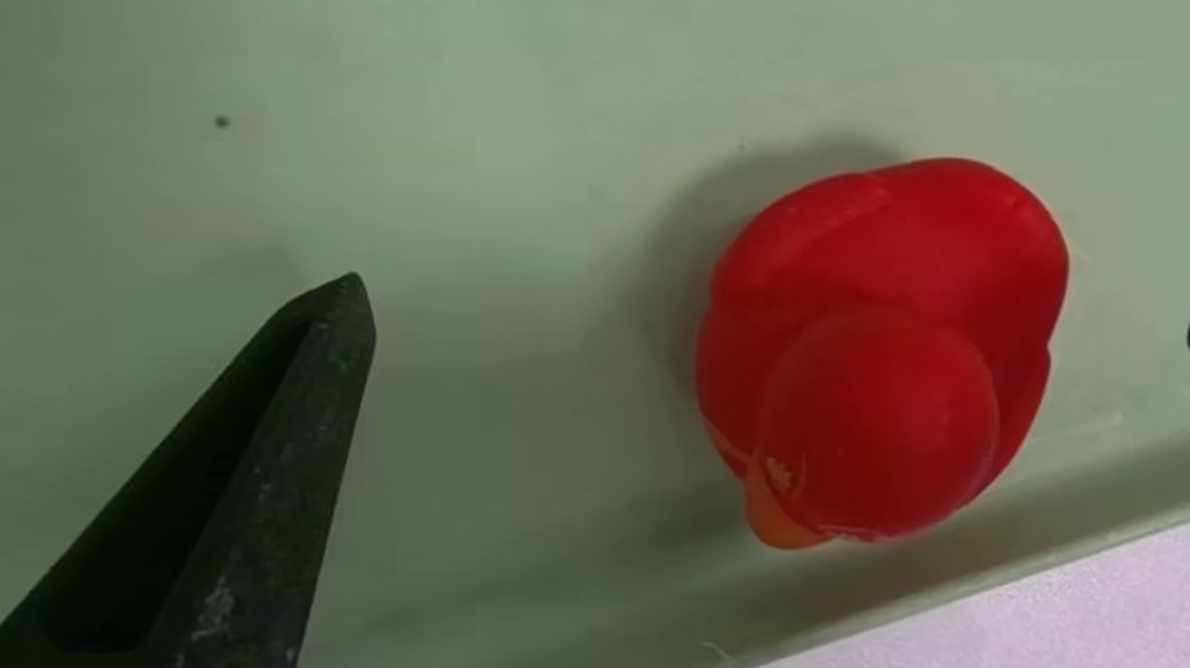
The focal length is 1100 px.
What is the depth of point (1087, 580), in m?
0.169
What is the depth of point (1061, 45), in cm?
15.9
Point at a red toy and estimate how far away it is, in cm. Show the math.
Position in the image: (886, 288)
Opposite edges: (697, 387), (1055, 322)
Apparent span = √((1055 − 697)² + (387 − 322)²) = 364 px
Actual span ≈ 4.6 cm
Distance = focal length × actual span / apparent span = 1100 × 4.6 / 364 = 13.9 cm
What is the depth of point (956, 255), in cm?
13.0
